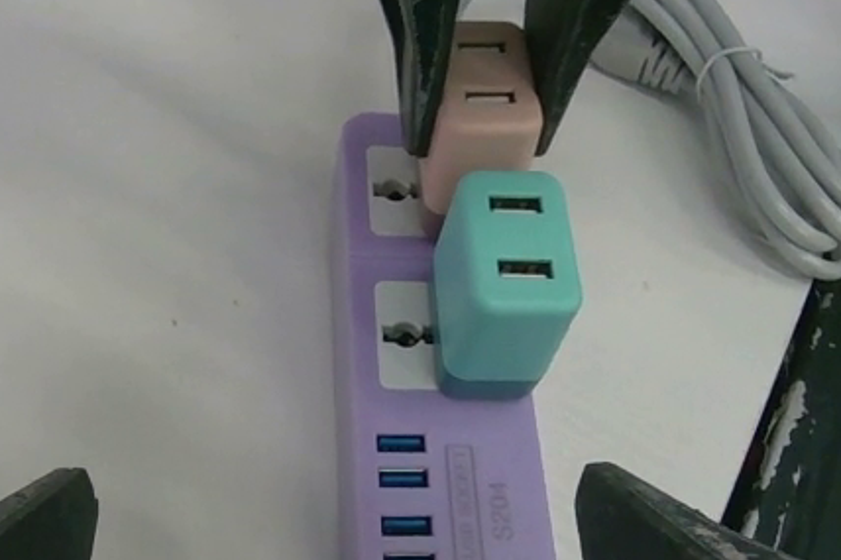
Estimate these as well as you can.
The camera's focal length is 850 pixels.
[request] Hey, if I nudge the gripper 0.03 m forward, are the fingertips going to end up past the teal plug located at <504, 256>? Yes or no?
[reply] No
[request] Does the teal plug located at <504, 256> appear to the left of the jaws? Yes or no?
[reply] No
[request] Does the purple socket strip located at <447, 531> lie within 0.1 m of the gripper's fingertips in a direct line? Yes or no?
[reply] Yes
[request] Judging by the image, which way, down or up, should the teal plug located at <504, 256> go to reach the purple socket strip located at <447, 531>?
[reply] Down
